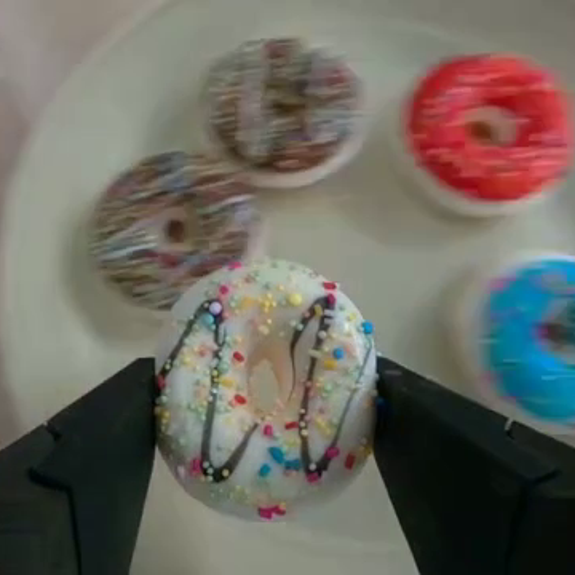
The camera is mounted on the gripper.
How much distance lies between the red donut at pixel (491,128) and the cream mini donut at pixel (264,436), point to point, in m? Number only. 0.109
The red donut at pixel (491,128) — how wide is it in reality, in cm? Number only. 4.1
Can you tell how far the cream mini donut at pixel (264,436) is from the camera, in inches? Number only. 3.4
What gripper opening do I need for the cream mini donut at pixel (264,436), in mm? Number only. 37
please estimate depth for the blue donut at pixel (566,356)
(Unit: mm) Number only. 125
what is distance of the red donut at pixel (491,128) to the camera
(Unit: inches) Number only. 5.5
